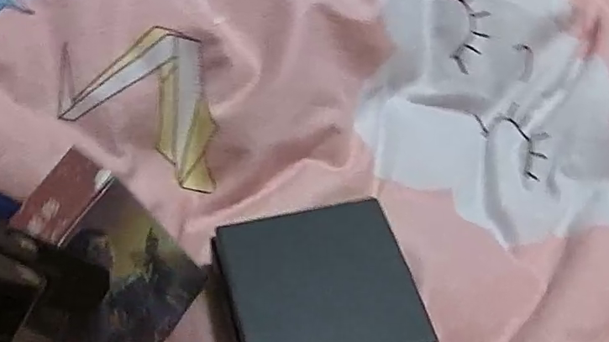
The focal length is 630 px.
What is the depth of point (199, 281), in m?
0.247
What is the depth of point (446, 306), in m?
0.290
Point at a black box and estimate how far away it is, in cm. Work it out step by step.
Pixel: (322, 286)
Edge pixels: (234, 330), (412, 276)
Span in the image = sqrt((412 - 234)^2 + (330 - 276)^2) = 186 px
Actual span: about 7.4 cm
Distance from the camera = focal length * actual span / span in the image = 630 * 7.4 / 186 = 25.1 cm
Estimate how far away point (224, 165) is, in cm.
29.6
